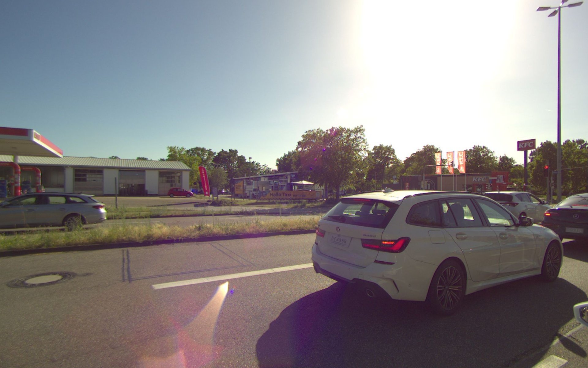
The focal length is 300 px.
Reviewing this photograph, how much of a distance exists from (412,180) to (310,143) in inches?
2132

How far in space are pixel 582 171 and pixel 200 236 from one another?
277 feet

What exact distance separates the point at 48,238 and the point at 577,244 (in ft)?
43.5

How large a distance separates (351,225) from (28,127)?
33.0m

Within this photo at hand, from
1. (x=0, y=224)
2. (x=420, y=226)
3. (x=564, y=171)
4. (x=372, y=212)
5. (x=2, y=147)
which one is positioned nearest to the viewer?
(x=420, y=226)

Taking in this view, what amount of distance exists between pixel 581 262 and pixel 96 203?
49.4 ft

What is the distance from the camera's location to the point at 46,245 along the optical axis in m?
6.66

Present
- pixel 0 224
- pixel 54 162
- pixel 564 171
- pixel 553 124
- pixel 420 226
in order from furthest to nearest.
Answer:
pixel 564 171 → pixel 54 162 → pixel 553 124 → pixel 0 224 → pixel 420 226

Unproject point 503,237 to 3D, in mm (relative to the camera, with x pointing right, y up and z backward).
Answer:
(2965, -702, -4315)

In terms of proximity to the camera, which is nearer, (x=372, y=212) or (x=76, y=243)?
(x=372, y=212)

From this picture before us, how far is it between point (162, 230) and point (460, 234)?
716 cm

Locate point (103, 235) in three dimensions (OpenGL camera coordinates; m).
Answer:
(-4.74, -1.18, -7.43)

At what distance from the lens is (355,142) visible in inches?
1332

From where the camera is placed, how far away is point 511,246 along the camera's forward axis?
14.2ft

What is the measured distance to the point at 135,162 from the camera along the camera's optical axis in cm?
5247

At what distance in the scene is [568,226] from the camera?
7.73 m

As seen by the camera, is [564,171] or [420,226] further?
[564,171]

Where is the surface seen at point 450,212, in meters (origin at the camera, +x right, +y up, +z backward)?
(2.02, -0.33, -3.94)

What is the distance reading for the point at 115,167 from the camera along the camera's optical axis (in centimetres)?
4937

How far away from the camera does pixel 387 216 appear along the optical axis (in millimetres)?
3392

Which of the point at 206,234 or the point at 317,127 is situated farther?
the point at 317,127

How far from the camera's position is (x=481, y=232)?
405 cm

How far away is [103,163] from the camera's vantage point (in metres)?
48.1
